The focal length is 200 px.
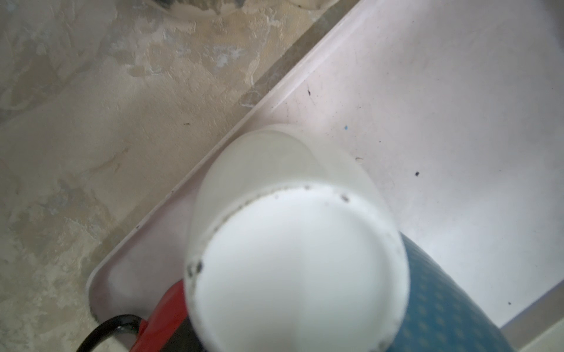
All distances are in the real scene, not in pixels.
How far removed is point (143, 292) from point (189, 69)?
0.541 feet

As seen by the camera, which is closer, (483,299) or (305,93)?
(305,93)

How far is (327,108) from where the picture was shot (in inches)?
4.99

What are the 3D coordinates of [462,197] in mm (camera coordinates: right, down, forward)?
(135, 18, 140)

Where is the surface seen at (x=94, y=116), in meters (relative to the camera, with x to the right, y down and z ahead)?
(-0.120, -0.034, 0.133)

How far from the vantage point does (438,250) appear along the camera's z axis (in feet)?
0.490

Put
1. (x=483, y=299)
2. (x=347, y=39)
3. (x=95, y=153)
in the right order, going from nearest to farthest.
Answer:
(x=347, y=39) → (x=95, y=153) → (x=483, y=299)

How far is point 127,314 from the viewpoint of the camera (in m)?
0.161

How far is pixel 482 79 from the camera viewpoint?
123 millimetres

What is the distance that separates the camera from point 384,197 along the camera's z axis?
0.458 feet

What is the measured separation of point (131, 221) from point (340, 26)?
18.9 cm

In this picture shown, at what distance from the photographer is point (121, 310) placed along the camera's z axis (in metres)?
0.163

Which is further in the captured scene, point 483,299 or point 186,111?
point 483,299

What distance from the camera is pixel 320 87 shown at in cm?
12.4

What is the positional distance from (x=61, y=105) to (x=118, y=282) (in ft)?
0.423

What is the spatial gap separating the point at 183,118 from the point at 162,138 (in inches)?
0.79

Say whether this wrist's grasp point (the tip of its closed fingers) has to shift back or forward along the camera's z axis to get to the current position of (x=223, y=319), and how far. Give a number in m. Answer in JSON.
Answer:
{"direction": "back", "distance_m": 0.042}

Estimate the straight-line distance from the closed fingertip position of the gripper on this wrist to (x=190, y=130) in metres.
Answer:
0.102

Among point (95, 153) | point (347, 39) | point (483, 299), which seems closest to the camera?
point (347, 39)

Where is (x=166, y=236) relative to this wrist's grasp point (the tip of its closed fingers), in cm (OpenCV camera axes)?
(-8.0, -0.4, 5.4)

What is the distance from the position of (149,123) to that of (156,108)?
1.1 centimetres

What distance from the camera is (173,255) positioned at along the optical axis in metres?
0.152

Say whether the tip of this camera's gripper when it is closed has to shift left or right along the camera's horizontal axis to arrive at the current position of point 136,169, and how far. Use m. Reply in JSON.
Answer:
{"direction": "left", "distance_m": 0.097}

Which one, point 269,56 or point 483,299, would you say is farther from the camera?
point 483,299

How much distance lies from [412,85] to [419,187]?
65 millimetres

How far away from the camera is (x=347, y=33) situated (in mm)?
117

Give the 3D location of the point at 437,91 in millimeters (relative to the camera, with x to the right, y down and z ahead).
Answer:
(105, -47, 125)
